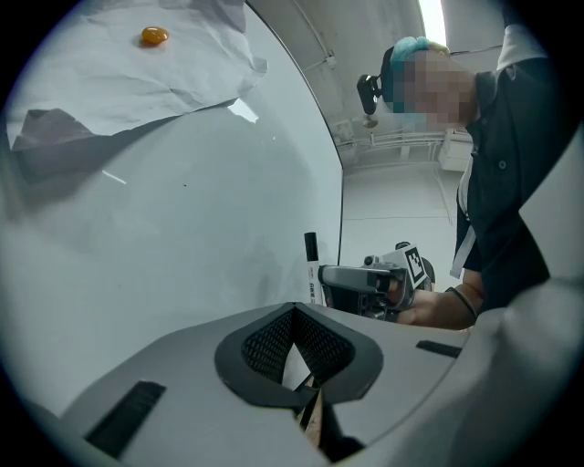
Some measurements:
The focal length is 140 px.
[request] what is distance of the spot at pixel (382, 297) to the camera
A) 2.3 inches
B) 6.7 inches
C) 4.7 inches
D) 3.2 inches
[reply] B)
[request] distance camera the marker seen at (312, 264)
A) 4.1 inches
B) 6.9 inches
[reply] B)
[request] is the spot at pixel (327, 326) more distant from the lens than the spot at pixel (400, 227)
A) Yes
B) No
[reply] B)
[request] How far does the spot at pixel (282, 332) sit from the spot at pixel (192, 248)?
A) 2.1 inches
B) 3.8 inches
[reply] B)
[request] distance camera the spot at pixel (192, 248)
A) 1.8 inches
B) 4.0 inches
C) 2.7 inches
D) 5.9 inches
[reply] B)
